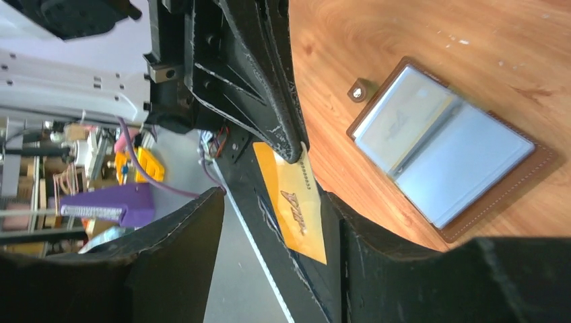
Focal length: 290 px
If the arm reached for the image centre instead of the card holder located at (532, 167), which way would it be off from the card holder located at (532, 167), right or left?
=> left
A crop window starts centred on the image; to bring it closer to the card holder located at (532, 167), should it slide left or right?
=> right
